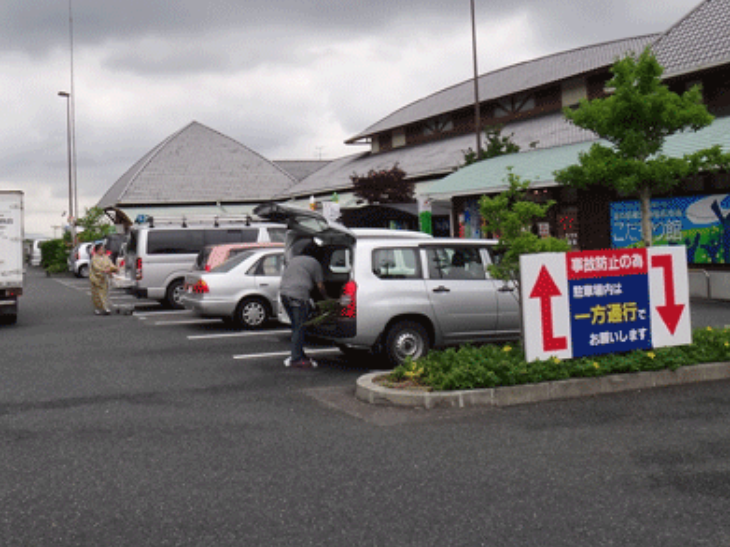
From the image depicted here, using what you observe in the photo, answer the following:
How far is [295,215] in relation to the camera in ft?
36.2

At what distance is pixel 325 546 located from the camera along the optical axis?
494cm

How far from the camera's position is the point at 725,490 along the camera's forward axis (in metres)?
6.13

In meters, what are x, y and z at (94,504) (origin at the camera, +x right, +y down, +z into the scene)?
(-1.72, 1.47, 5.61)

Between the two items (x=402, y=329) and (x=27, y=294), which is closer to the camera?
(x=402, y=329)

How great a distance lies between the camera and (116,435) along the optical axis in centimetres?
762

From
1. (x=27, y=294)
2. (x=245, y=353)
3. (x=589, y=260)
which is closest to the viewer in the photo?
(x=589, y=260)

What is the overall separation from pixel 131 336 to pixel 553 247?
8.33m

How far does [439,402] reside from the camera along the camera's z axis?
28.9 ft

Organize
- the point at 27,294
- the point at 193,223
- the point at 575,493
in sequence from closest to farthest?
the point at 575,493, the point at 193,223, the point at 27,294

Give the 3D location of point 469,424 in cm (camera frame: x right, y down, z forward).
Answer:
(90, 132, 806)

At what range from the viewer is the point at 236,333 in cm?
1587

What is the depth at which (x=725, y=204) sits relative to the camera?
806 inches

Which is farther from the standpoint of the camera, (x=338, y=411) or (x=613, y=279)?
(x=613, y=279)

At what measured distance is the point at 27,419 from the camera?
8.34 m

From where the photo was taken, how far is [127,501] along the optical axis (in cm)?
570

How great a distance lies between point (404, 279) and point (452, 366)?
2000 mm

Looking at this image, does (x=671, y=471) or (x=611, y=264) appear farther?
(x=611, y=264)

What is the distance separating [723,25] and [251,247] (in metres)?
13.9

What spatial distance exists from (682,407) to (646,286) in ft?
6.68

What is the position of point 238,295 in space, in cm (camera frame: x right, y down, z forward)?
(-234, 41, 1628)

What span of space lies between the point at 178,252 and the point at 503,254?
39.9 feet

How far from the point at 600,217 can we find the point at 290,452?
19137 mm
